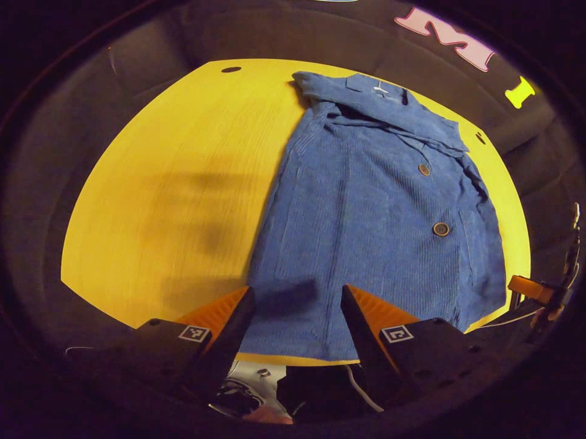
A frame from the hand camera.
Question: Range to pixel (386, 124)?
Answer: Looks like 28.0 centimeters.

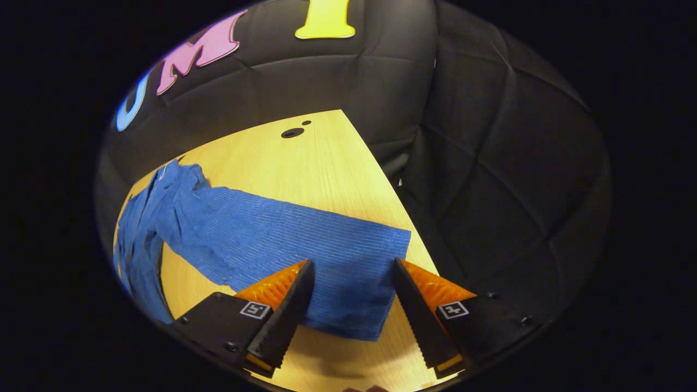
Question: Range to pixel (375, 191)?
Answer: Looks like 21.4 centimeters.

